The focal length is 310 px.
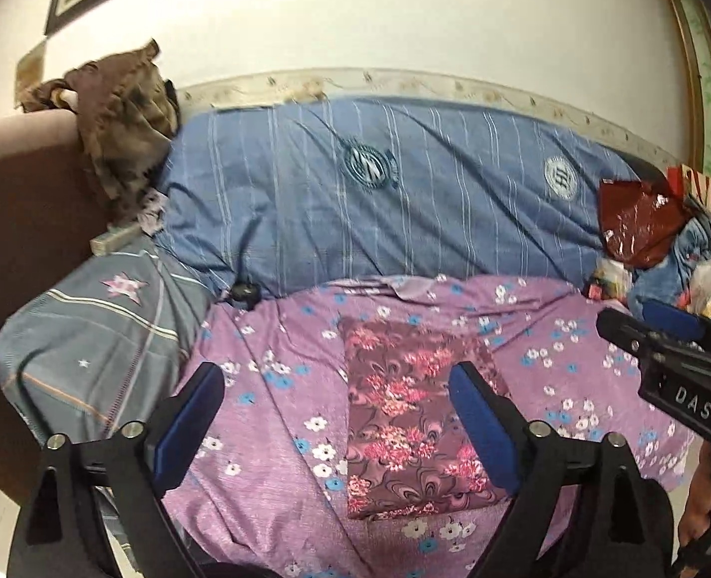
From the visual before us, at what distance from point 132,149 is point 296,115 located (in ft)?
1.375

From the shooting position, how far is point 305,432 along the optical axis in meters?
0.351

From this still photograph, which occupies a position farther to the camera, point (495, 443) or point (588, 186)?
point (588, 186)

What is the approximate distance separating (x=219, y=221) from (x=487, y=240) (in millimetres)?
620

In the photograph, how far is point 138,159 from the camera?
57.2 centimetres

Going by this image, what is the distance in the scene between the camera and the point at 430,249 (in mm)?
669

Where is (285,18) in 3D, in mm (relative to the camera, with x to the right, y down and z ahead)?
(-206, -856, 672)

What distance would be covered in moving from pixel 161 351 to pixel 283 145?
19.75 inches

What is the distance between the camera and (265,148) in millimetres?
629

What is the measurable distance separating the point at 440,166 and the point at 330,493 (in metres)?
0.658

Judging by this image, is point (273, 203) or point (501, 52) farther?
point (501, 52)

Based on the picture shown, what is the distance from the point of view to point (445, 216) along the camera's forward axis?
2.162ft

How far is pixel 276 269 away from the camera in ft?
2.159

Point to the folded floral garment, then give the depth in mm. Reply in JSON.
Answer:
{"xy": [412, 418], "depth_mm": 330}

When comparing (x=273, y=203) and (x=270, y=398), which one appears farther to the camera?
(x=273, y=203)

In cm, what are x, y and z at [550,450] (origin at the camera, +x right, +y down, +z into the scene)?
(5.0, 4.1, 5.9)

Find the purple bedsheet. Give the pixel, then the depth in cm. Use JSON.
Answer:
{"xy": [272, 403], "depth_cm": 38.3}

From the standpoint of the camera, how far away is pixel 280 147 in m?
0.630

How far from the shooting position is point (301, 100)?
686mm
